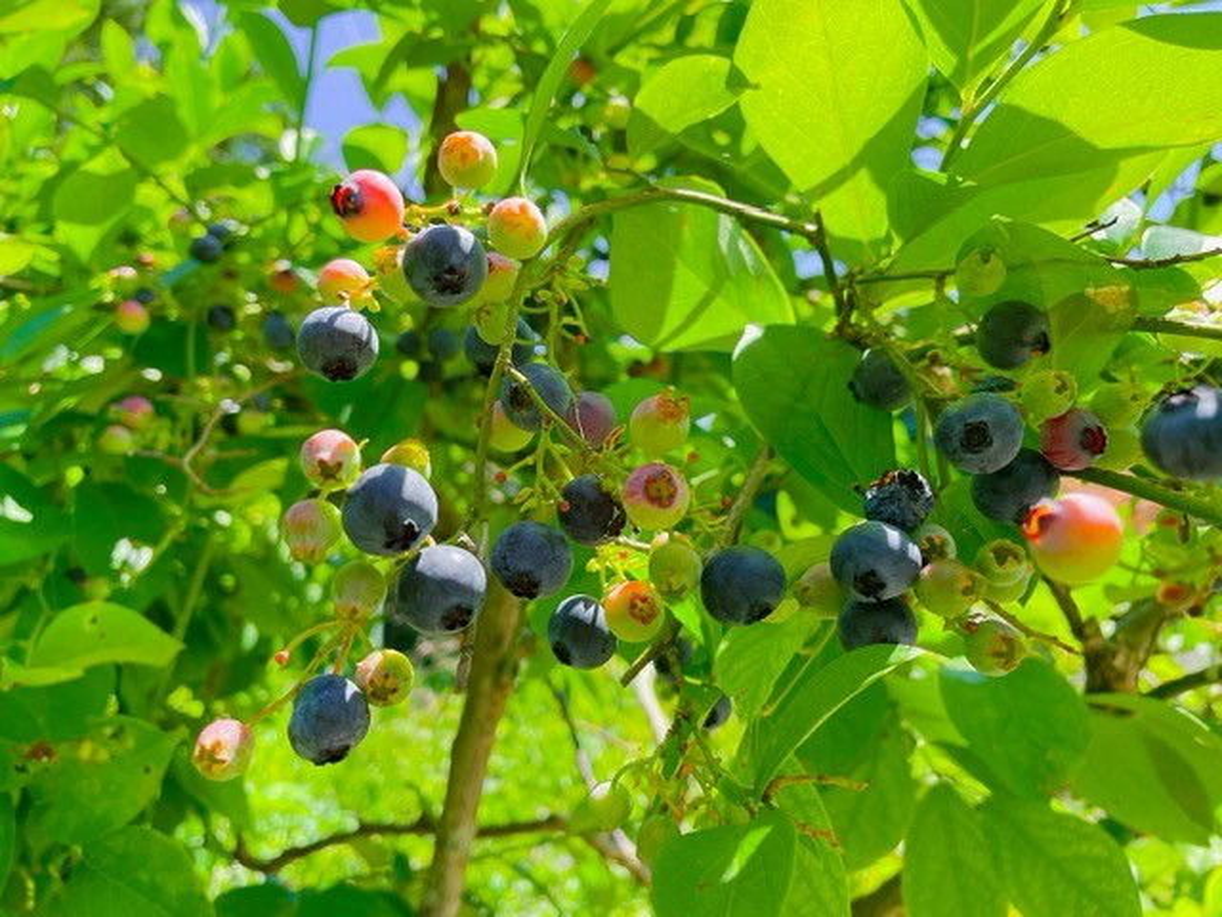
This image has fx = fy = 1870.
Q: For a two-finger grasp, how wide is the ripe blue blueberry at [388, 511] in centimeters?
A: 1.5 centimetres.
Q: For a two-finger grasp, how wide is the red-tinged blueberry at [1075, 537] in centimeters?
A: 1.4 centimetres.
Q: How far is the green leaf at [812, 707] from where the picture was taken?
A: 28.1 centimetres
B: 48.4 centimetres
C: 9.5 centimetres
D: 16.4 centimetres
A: A
